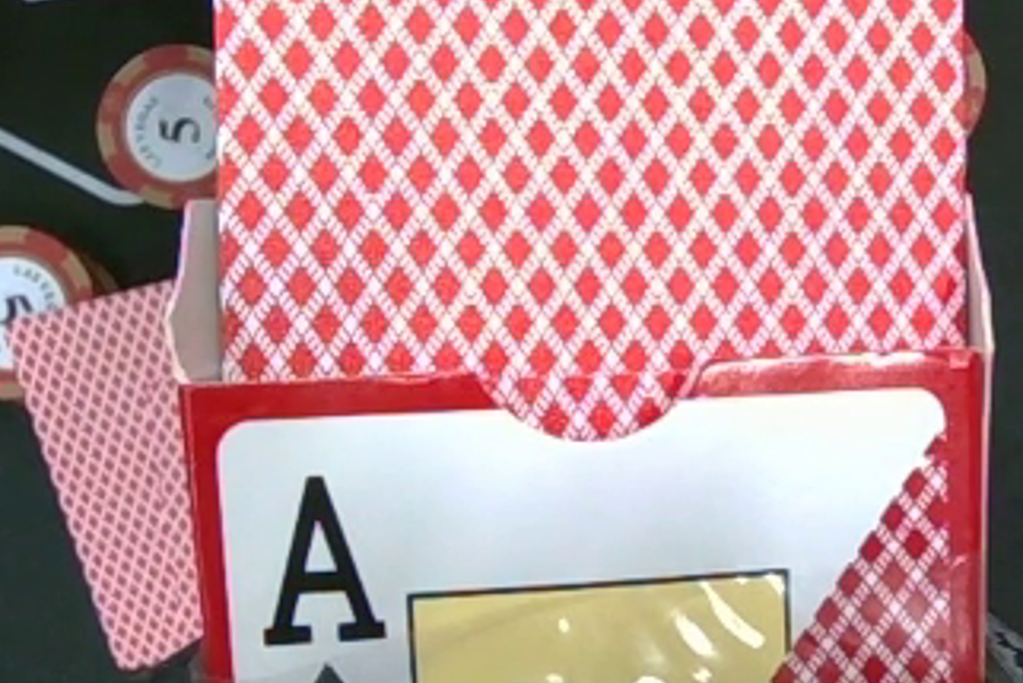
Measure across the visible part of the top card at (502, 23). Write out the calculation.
True size ≈ 6.2 cm
Opposite edges: (218, 27), (958, 19)
Size in the image = √((958 - 218)² + (27 - 19)²) = 740 px
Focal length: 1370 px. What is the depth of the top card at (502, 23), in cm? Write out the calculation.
Distance from the camera = focal length × true size / size in the image = 1370 × 6.2 / 740 = 11.5 cm
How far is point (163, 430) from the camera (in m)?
0.32
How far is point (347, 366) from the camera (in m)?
0.11
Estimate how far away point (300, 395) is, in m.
0.11
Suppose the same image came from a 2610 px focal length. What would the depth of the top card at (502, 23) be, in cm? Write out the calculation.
Distance from the camera = focal length × true size / size in the image = 2610 × 6.2 / 740 = 21.9 cm
